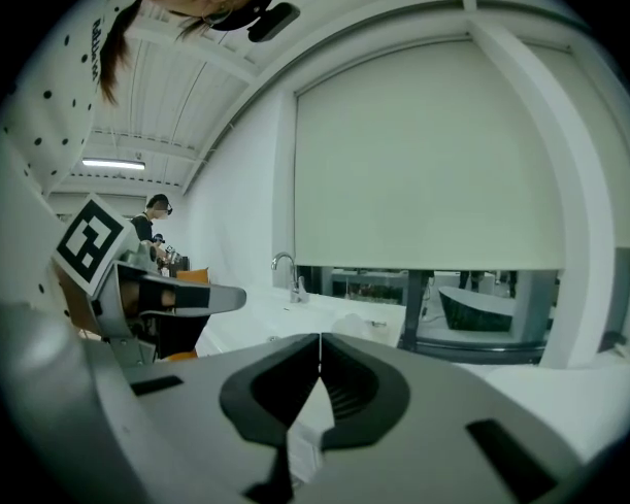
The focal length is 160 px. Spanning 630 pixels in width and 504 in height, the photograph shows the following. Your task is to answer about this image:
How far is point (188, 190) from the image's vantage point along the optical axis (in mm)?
3041

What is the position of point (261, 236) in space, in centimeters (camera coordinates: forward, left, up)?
(105.2, 37.3, 10.8)

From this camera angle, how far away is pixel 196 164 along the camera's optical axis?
2168 mm

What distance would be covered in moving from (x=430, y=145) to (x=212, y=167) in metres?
2.512

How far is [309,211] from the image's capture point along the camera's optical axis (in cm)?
101.4

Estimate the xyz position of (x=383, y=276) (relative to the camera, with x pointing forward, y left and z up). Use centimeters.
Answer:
(132.9, -61.9, -22.6)

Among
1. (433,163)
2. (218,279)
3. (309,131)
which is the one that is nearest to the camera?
(433,163)

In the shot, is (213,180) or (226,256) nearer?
(226,256)

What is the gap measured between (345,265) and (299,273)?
1.351ft

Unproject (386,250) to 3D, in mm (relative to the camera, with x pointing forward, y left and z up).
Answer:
(723, -351, 6)

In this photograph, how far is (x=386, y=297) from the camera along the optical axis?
51.33 inches

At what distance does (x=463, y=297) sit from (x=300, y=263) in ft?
4.501

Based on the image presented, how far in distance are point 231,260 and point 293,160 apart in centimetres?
103.1

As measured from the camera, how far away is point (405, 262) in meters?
0.665

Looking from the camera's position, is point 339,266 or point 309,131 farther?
point 309,131

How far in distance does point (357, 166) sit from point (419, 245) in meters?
0.546

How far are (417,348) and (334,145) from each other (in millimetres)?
1354

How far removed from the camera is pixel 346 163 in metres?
0.839

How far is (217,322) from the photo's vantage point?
685 millimetres

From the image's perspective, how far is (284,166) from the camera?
104.5cm

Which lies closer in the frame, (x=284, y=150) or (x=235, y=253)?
(x=284, y=150)

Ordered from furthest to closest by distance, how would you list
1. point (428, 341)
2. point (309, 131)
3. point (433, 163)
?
point (309, 131)
point (428, 341)
point (433, 163)

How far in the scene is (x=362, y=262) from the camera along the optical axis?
801 millimetres
